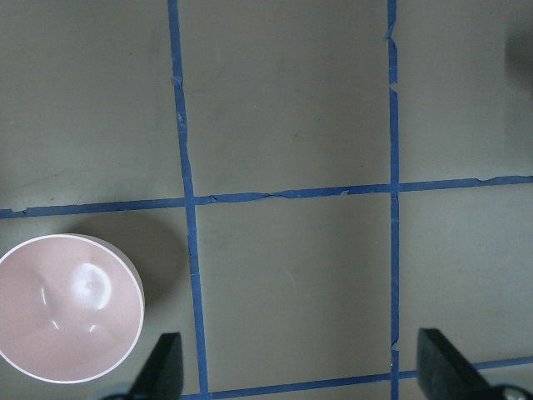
**Please report the distance between the lens and the bowl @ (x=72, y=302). Report lengths in inches.**
16.9

**Test item: indicate whether the bowl is located left or right of the gripper.**
left

